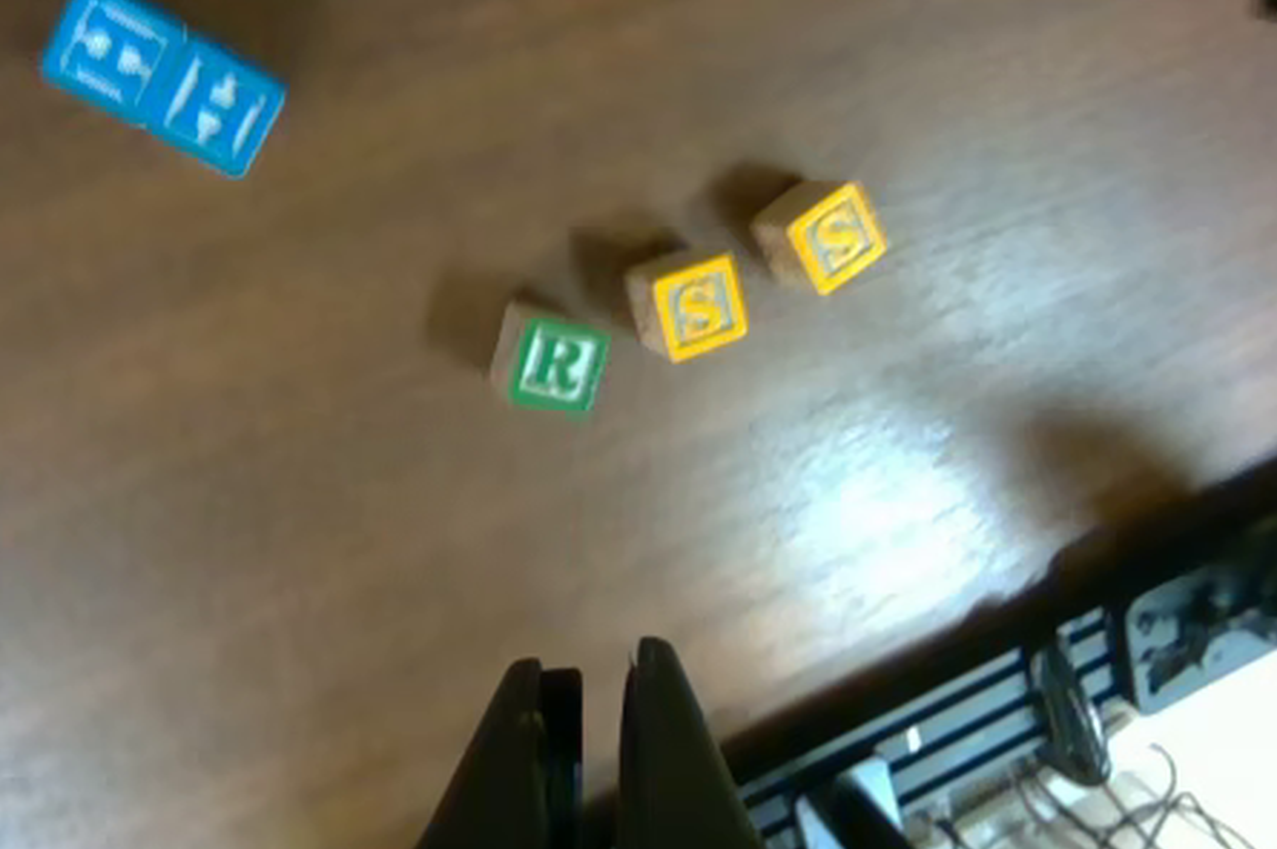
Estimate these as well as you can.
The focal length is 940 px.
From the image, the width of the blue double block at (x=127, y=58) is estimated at 3 cm.
